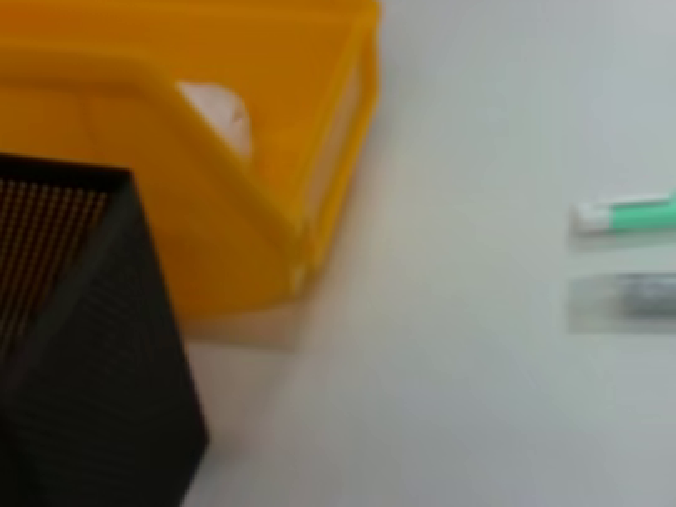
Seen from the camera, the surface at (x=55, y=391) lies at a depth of 0.230 m.
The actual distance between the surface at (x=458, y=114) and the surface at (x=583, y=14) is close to 0.104 m.
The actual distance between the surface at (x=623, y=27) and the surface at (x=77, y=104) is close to 0.294 m.
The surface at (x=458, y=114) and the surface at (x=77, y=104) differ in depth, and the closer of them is the surface at (x=77, y=104).
